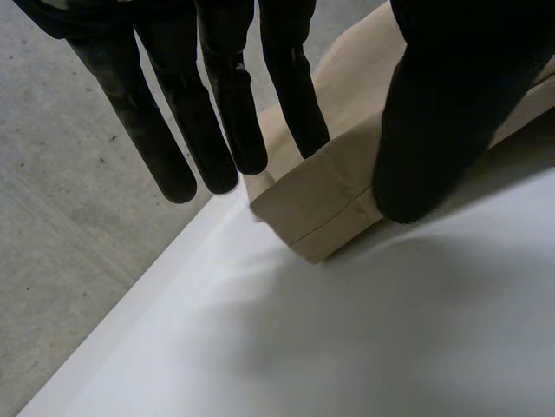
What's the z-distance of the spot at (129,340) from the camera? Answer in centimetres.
Close to 27.0 cm.

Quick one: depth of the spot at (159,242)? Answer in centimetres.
About 50.4 cm from the camera.

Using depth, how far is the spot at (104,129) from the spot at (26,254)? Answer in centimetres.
Somewhere around 20.2 cm.

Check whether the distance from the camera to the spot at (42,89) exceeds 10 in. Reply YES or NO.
YES

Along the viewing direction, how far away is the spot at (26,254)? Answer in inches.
Estimated at 15.6 in.

